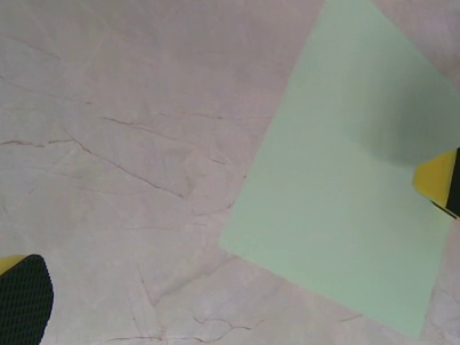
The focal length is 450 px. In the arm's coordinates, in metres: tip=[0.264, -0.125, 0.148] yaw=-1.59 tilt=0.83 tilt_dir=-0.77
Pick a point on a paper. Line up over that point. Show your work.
Paper: pixel (331, 215)
Going straight down, the gripper lands at: (86, 216)
Error right in the image ~ 0.148 m
Error up in the image ~ -0.011 m
Image right, in the arm's axes = (cos(yaw), sin(yaw)) = (cos(-1.59), sin(-1.59)) = (-0.019, -1.000)
Image up, in the arm's axes = (-sin(yaw), cos(yaw)) = (1.000, -0.019)
Move = error right * image right + error up * image up = 0.148 * (-0.019, -1.000) + (-0.011) * (1.000, -0.019) = (-0.014, -0.148) m
Goal = tip + move = (0.264, -0.125) + (-0.014, -0.148) = (0.250, -0.273) m
Length of the move = sqrt((-0.014)**2 + (-0.148)**2) = 0.149 m
Lined up before the move (within 0.02 m)? 0.149 >= 0.02, so no
